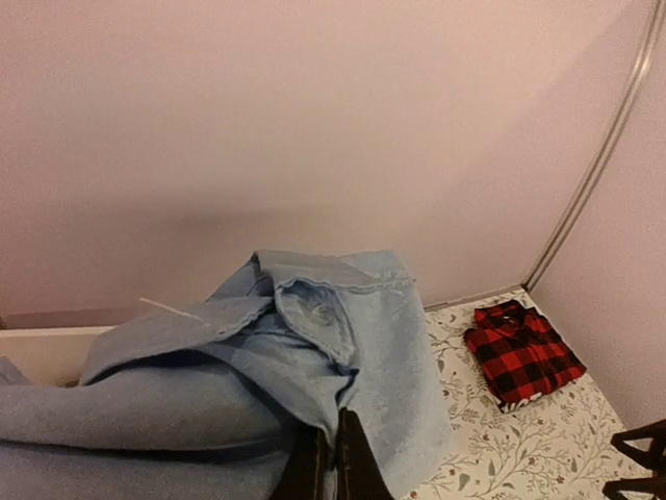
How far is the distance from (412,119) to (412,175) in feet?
0.297

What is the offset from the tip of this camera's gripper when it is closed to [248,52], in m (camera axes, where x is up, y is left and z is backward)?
(0.248, 0.083, -0.225)

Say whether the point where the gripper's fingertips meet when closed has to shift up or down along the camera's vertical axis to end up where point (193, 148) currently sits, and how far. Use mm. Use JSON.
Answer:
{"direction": "up", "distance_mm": 160}

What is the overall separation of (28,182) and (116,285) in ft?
0.640

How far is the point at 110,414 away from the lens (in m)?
0.095

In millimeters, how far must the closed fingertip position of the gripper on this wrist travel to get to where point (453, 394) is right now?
582

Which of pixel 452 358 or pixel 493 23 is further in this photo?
pixel 452 358

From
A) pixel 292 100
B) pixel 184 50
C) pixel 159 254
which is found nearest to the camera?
pixel 184 50

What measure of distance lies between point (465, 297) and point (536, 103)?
1.571 ft

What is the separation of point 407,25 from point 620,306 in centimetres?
75.2

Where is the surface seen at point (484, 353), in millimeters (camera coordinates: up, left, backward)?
(-210, -300, -622)

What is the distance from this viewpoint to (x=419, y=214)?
0.558 metres

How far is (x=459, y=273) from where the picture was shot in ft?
2.363

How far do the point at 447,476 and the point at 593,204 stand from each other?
2.221 ft

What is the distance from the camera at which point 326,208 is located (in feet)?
1.599

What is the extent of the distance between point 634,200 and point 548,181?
22.3cm

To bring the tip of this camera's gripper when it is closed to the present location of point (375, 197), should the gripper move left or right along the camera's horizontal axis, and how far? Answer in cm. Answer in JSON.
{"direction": "right", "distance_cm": 6.5}

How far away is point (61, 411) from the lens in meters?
0.093

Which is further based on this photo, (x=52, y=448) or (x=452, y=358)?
(x=452, y=358)

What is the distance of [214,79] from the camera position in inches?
12.84

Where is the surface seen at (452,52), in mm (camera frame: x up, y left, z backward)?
(244, -156, -387)

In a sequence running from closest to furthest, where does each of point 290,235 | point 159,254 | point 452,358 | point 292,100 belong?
point 292,100
point 159,254
point 290,235
point 452,358

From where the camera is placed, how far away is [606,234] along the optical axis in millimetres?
654

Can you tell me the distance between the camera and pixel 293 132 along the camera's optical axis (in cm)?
39.8

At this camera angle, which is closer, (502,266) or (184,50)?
(184,50)

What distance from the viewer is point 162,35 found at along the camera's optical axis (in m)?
0.277

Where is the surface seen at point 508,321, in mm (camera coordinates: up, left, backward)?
(-165, -386, -690)
